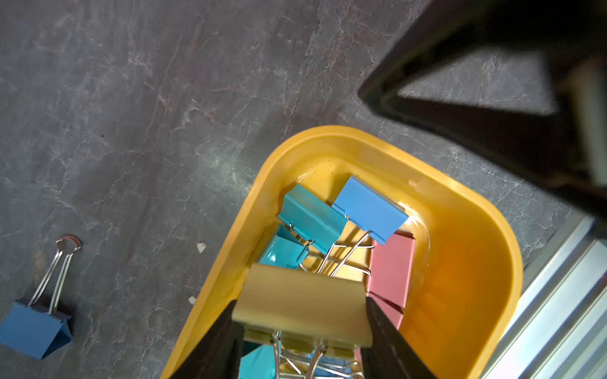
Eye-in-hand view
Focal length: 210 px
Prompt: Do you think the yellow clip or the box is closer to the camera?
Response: yellow clip

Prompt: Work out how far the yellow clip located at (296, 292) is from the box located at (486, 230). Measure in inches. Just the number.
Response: 4.8

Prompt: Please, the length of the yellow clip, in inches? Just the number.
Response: 1.9

